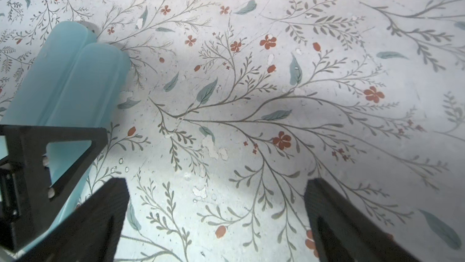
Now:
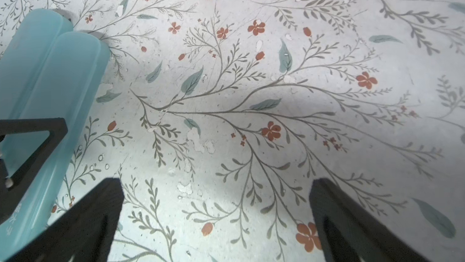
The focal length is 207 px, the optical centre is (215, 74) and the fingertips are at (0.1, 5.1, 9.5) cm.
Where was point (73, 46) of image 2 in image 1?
[97, 57]
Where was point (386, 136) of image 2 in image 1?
[392, 148]
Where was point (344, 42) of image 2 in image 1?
[352, 57]
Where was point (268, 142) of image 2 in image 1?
[279, 151]
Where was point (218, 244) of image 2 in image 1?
[230, 247]
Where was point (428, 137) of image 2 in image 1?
[434, 150]
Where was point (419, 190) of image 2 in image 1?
[425, 202]
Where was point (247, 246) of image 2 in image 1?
[258, 249]
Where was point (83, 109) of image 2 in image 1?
[106, 115]
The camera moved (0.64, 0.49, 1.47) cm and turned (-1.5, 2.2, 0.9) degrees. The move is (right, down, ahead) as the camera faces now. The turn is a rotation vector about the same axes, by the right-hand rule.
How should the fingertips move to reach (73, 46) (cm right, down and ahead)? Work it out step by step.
Match in image 1: (97, 57)
Lens distortion: small
With the camera's turn undone = (97, 57) rotated by (1.5, -2.2, -0.9) degrees = (86, 53)
Shift in x = 86 - 73 = 13 px
Pixels from centre = 86 - 215 = -129 px
Depth = (focal length * move right - pixels from centre * move ahead) / shift = (207 * 0.64 - (-129) * 1.47) / 13 = (132.48 - (-189.63)) / 13 = 322.11 / 13 = 24.8 cm
Right of the camera ~ -17.0 cm
Down from the camera ~ -3.1 cm
Offset = (right, down, depth) - fingertips = (-17.0, -3.1, 24.8) - (0.1, 5.1, 9.5) = (-17.1, -8.2, 15.3) cm
Between the fingers? no
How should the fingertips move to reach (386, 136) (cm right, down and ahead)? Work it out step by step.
Match in image 1: (392, 148)
Lens distortion: small
With the camera's turn undone = (392, 148) rotated by (1.5, -2.2, -0.9) degrees = (378, 137)
Shift in x = 378 - 386 = -8 px, too small to triangulate
Depth by eye ~ 16.2 cm
Right of the camera ~ 13.4 cm
Down from the camera ~ 4.5 cm
Offset = (right, down, depth) - fingertips = (13.4, 4.5, 16.2) - (0.1, 5.1, 9.5) = (13.3, -0.6, 6.7) cm
Between the fingers? no
